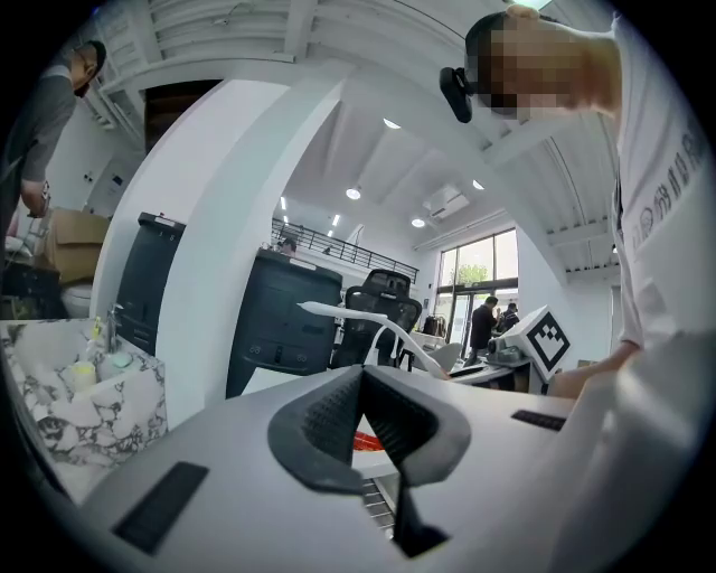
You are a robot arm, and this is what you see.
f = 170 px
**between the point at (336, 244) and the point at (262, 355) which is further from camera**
the point at (336, 244)

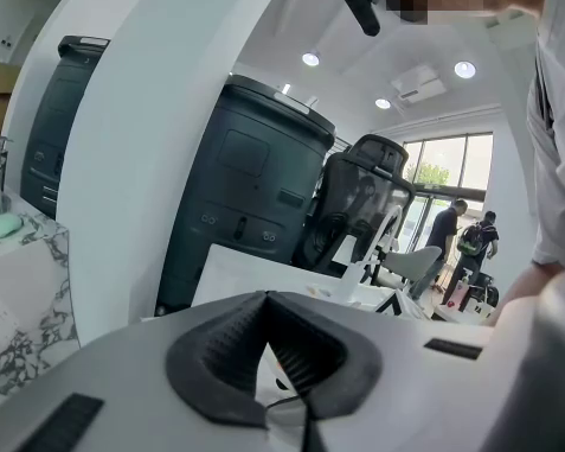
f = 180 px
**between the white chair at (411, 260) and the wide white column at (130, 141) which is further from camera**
the white chair

